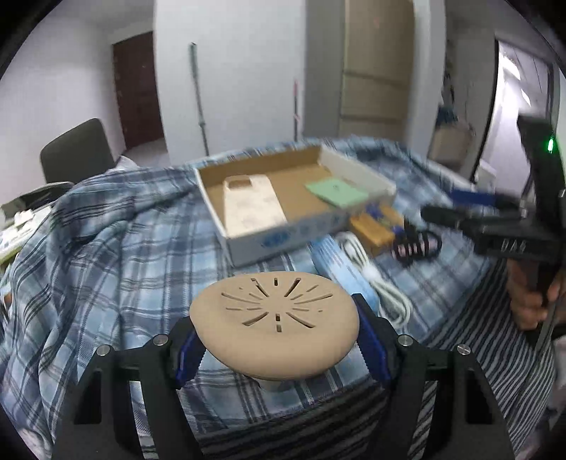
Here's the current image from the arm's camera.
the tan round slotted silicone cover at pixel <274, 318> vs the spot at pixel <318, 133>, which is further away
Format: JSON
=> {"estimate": "spot at pixel <318, 133>"}
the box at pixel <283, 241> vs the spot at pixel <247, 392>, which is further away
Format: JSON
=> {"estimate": "box at pixel <283, 241>"}
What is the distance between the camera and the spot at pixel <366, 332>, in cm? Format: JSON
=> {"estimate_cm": 8.3}
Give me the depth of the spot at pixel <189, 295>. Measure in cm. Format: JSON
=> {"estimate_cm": 19.0}
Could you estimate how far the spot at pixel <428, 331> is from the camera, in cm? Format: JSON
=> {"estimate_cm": 15.7}
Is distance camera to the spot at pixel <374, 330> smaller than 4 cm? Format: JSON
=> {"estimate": false}
